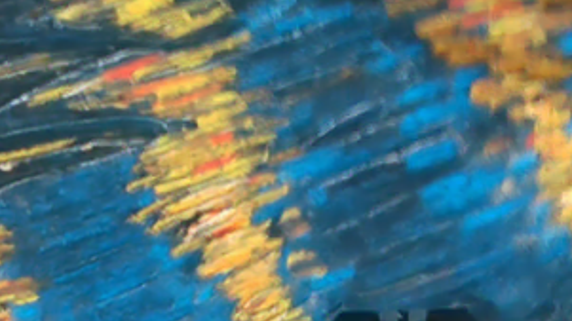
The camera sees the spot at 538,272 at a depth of thirty-seven centimetres.
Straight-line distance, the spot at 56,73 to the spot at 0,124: three centimetres.
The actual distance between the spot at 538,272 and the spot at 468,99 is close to eight centimetres.
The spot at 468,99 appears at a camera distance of thirty-six centimetres.
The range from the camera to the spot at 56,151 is thirty-seven centimetres.
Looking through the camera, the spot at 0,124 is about thirty-seven centimetres away.
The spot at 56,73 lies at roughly thirty-seven centimetres from the camera.
